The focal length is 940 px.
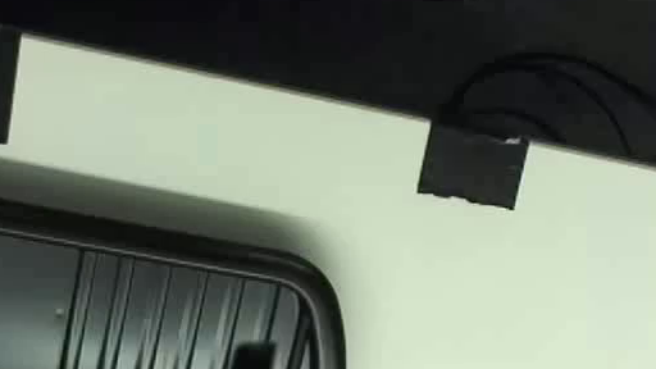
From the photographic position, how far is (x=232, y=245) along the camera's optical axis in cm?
44.0

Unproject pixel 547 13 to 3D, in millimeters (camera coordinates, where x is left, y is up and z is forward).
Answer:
(-286, 221, 1242)

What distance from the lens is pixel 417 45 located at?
123.1cm

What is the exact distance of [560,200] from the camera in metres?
0.47

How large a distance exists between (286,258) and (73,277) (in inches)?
3.98

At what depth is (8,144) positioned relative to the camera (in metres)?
0.44

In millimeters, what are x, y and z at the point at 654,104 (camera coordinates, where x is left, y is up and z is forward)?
(-441, 107, 1276)

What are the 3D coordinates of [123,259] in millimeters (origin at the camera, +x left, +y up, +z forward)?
(96, -36, 444)

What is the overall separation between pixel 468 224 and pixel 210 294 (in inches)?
5.14

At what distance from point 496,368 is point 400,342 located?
53 millimetres

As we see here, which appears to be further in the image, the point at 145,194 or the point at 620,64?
the point at 620,64

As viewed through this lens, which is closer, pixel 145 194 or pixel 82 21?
pixel 145 194

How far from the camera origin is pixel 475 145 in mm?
459

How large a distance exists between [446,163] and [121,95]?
15.7 cm

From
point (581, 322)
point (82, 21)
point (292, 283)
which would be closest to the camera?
point (292, 283)

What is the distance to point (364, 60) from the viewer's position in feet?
4.03

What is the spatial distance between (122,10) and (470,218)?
82.6 cm

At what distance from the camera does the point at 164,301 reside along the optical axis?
450 mm

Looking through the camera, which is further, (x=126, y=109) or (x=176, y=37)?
(x=176, y=37)

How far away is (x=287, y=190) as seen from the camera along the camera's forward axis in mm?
452

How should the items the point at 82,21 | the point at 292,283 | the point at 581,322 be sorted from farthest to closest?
the point at 82,21 → the point at 581,322 → the point at 292,283

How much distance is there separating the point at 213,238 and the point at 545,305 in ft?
0.56

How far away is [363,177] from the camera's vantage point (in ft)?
1.49
